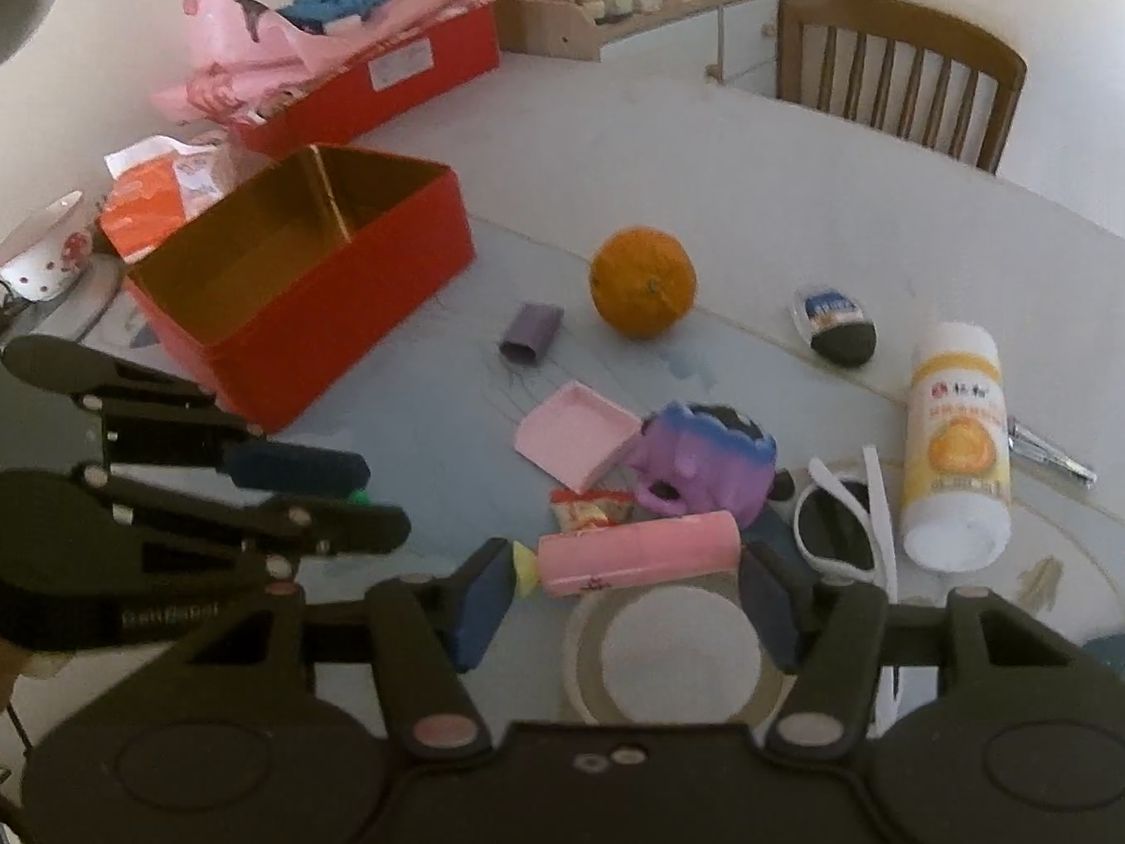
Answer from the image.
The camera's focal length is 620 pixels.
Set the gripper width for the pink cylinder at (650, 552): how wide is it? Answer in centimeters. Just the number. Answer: 1.4
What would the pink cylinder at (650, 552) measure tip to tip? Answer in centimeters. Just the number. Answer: 4.8
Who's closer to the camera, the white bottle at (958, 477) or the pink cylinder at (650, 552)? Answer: pink cylinder
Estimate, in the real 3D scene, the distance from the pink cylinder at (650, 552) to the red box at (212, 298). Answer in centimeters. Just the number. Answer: 40.4
